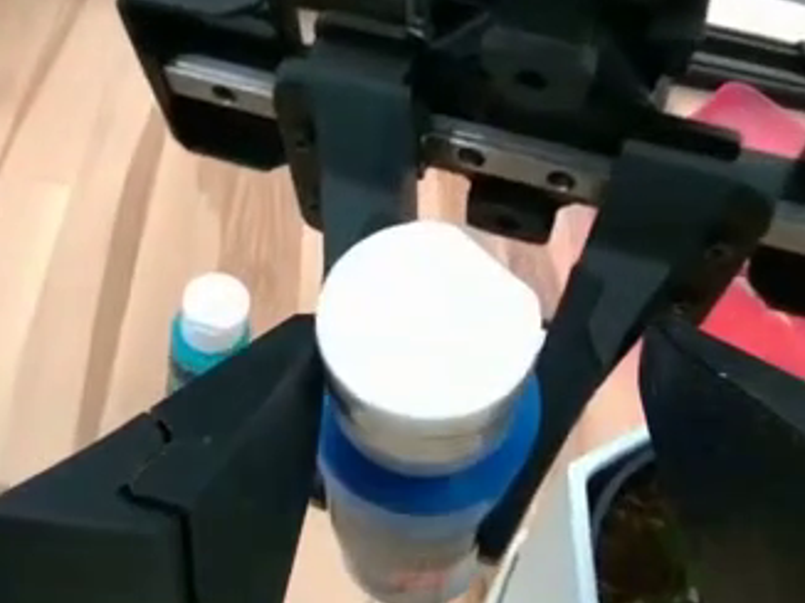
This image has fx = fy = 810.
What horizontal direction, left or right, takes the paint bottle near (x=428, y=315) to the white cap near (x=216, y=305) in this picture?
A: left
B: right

A

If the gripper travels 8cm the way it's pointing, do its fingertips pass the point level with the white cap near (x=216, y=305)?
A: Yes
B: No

B

